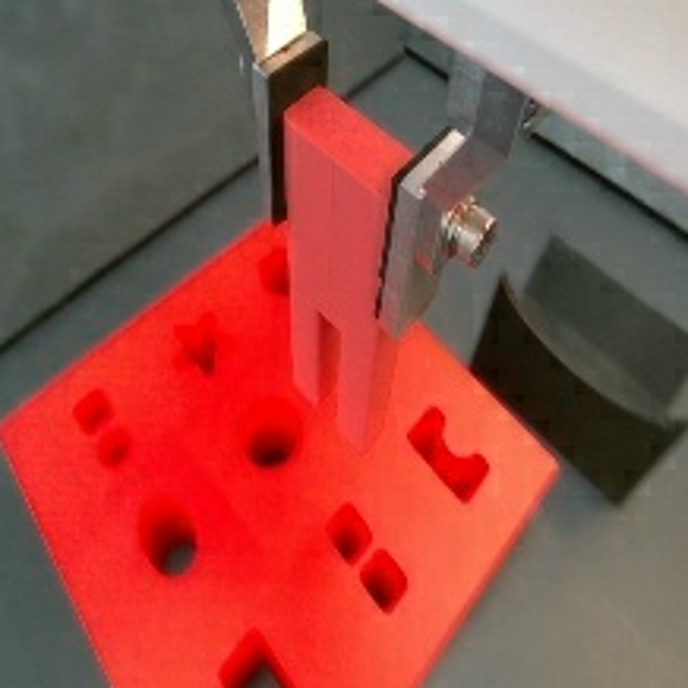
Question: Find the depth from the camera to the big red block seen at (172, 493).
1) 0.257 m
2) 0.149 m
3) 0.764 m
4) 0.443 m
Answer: 1

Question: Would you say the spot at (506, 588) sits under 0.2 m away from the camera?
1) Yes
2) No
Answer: 2

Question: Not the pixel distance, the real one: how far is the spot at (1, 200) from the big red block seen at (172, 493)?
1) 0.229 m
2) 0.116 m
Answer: 1

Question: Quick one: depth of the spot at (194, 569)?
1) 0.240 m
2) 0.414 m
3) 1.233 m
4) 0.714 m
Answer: 1

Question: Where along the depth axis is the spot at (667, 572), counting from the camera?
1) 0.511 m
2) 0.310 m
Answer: 2

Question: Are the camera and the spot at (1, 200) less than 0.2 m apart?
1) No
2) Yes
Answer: 1

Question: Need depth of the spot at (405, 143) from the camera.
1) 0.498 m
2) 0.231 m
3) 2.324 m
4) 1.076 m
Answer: 1

